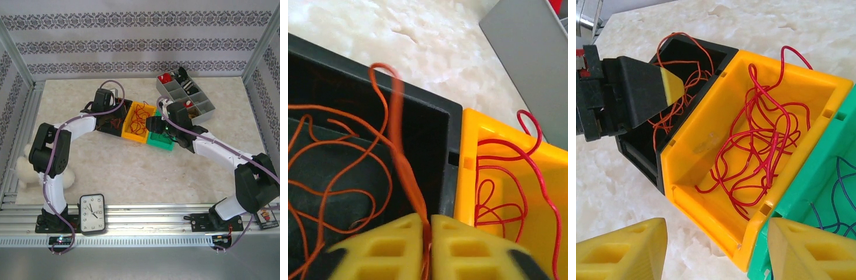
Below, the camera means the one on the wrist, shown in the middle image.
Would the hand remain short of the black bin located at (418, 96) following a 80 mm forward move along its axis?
No
